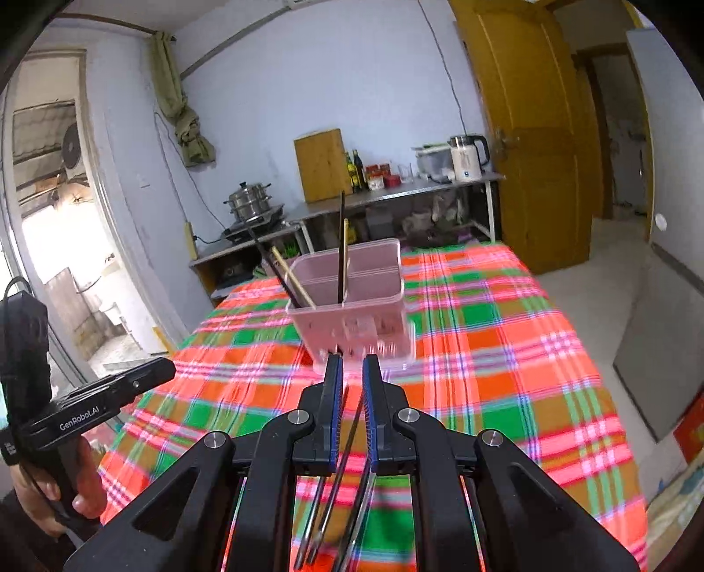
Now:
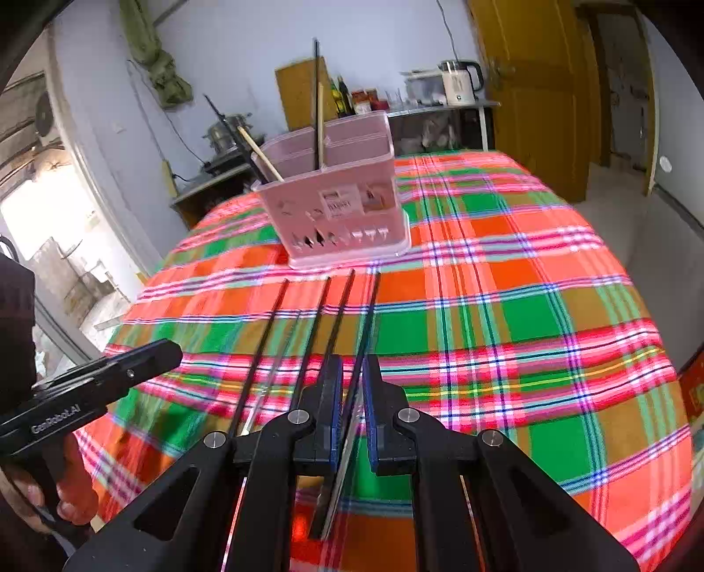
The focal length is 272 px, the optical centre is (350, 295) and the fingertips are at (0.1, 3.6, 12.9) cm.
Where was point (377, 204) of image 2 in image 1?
[388, 330]
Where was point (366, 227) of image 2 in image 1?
[379, 346]
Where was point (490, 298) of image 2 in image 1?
[474, 409]
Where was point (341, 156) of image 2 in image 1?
[361, 286]
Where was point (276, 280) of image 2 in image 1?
[302, 382]
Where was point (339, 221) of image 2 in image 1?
[357, 339]
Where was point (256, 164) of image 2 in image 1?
[288, 285]
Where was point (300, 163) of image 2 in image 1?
[326, 287]
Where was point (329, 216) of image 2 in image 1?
[349, 337]
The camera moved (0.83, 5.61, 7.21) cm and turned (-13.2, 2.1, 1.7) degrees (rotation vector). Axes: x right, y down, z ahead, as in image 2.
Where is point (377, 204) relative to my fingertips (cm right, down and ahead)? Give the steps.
Same point in image 1: (388, 330)
Lens distortion: too large to triangulate
Estimated depth ~ 25.3 cm
Right of the camera ~ 2.7 cm
Down from the camera ~ -8.9 cm
Offset = (right, down, depth) - fingertips = (2.7, -8.9, 25.3) - (0.1, 3.6, 12.9) = (2.6, -12.5, 12.4) cm
Between the fingers? no
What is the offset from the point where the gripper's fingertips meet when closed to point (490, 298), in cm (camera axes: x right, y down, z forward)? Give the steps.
Same point in image 1: (474, 409)
Lens distortion: too large to triangulate
Estimated depth ~ 21.0 cm
Right of the camera ~ 12.0 cm
Down from the camera ~ 0.2 cm
Offset = (right, down, depth) - fingertips = (12.0, 0.2, 21.0) - (0.1, 3.6, 12.9) = (11.9, -3.4, 8.1) cm
Between the fingers? no
